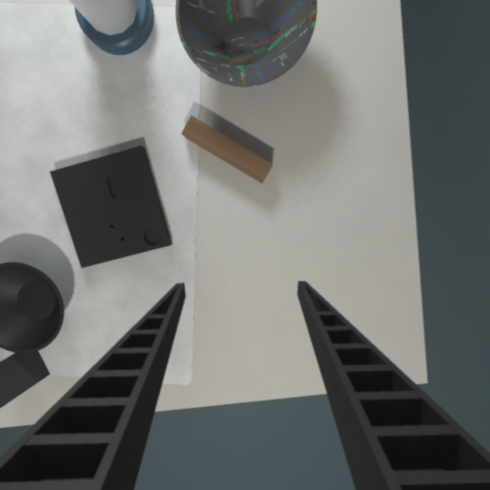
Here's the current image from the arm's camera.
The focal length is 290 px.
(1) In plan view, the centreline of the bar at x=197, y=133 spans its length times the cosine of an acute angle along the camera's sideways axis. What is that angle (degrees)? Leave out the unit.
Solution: 31
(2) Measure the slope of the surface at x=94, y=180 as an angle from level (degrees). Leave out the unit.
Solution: 0
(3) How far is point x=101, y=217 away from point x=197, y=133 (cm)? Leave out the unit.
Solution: 16.5
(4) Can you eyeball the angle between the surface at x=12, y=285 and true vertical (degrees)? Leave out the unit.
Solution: 49
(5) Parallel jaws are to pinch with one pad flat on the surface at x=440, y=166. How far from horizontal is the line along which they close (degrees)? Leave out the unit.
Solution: 90
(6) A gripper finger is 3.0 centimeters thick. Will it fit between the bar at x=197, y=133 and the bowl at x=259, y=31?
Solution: Yep.
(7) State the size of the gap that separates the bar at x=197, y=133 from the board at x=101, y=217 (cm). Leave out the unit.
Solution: 5.5
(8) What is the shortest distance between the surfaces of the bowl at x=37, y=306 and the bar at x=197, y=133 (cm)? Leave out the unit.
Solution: 24.8
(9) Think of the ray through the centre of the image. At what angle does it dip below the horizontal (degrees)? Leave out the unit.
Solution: 82
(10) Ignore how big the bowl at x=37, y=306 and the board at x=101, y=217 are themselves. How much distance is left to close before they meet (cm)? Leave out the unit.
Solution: 3.5
